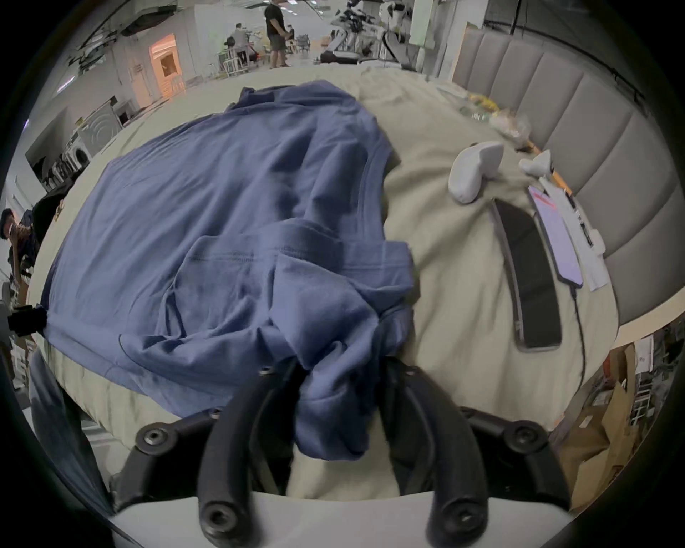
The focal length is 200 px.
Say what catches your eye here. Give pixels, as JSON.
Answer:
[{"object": "dark phone", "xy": [527, 274]}]

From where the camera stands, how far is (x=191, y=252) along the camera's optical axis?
0.411ft

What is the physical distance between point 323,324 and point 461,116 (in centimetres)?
48.1

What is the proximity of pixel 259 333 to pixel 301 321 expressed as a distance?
0.03m

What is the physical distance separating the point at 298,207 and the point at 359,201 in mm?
52

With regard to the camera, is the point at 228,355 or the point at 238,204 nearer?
the point at 228,355

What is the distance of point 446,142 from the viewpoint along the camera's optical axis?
22.8 centimetres

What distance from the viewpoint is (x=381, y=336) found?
108 millimetres

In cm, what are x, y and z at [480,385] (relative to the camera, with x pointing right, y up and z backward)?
(9.5, -7.7, -10.6)

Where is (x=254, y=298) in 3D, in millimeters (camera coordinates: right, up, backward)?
(-56, -15, -120)

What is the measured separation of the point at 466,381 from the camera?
4.22 inches

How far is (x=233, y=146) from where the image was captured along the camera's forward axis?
197mm

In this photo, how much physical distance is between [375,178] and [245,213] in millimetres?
121

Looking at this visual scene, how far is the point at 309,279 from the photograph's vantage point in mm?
108

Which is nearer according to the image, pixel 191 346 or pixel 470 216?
pixel 191 346

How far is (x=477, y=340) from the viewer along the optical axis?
0.12 metres

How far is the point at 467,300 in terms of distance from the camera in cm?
13.0

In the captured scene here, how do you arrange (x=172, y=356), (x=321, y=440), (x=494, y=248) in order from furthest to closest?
(x=494, y=248) > (x=172, y=356) > (x=321, y=440)
